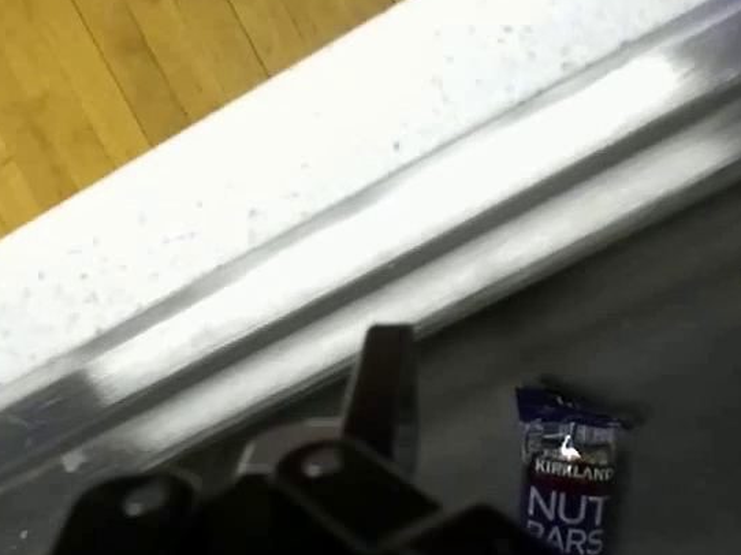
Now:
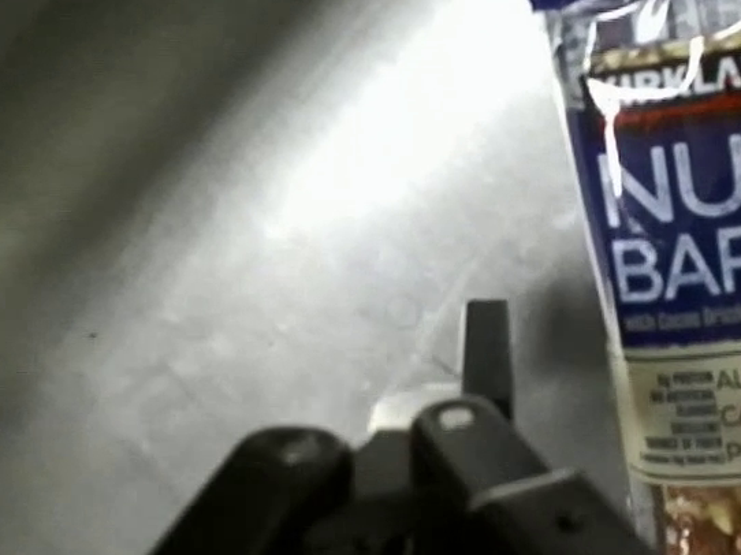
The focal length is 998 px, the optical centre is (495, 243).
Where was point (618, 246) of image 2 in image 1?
[530, 522]
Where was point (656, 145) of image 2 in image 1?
[554, 490]
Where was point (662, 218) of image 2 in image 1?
[549, 518]
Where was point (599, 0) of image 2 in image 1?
[547, 426]
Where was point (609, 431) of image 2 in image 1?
out of view
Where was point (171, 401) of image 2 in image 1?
hidden
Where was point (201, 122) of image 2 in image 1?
hidden
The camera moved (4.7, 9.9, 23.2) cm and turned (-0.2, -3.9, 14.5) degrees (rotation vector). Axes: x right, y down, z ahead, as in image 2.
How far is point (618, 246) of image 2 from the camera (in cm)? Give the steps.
In image 1: (530, 522)
Lens distortion: small
Without the rotation = (530, 522) rotated by (0.2, 3.9, -14.5) degrees = (666, 494)
Disparity in y = 494 - 246 = 248 px
Pixels from centre = 494 - 243 = 251 px
Depth = (focal length × move down - pixels from centre × move ahead) / disparity = (998 × 9.9 - 251 × 23.2) / 248 = (9880.2 - 5823.2) / 248 = 4057 / 248 = 16.4 cm
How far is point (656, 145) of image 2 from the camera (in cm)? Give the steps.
In image 1: (554, 490)
Lens distortion: small
Without the rotation = (554, 490) rotated by (0.2, 3.9, -14.5) degrees = (682, 457)
Disparity in y = 457 - 145 = 312 px
Pixels from centre = 457 - 243 = 214 px
Depth = (focal length × move down - pixels from centre × move ahead) / disparity = (998 × 9.9 - 214 × 23.2) / 312 = (9880.2 - 4964.8) / 312 = 4915.4 / 312 = 15.8 cm
